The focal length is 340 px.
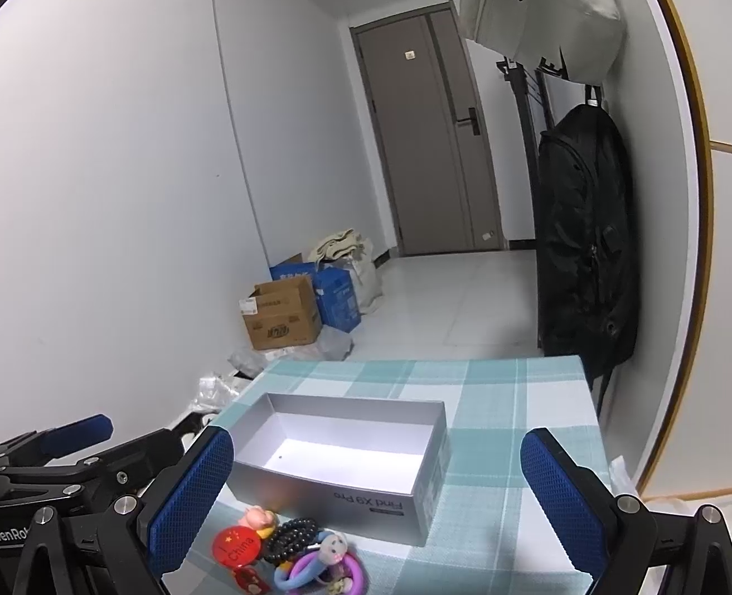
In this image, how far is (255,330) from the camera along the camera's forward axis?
1278mm

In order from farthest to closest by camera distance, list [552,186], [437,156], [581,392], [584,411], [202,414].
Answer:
[437,156] > [202,414] > [552,186] > [581,392] > [584,411]

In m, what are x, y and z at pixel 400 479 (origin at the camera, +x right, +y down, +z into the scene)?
(0.028, 0.151, 0.257)

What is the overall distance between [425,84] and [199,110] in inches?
67.84

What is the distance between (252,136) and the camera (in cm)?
141.7

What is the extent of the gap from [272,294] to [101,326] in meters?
0.634

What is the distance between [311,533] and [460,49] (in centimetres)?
273.7

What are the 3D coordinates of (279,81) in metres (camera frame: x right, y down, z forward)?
(-0.476, -1.182, 1.564)

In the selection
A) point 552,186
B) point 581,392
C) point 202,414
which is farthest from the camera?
point 202,414

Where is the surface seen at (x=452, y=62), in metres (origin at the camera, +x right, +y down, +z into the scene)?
(0.602, -1.730, 2.017)

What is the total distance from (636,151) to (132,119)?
134.4 cm

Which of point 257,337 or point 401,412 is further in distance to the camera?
point 257,337

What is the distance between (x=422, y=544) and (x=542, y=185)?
1.787 ft

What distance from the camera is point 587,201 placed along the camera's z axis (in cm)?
38.4

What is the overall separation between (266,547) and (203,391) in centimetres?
102.5

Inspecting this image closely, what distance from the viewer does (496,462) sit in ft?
0.818

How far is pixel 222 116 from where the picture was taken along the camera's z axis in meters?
1.237

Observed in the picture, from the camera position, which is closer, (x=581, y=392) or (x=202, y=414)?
(x=581, y=392)

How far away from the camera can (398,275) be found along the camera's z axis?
7.591 feet

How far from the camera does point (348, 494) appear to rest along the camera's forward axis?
0.192 m

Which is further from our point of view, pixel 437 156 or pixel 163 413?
pixel 437 156

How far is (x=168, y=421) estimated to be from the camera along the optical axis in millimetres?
988

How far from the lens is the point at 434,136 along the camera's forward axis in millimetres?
2318
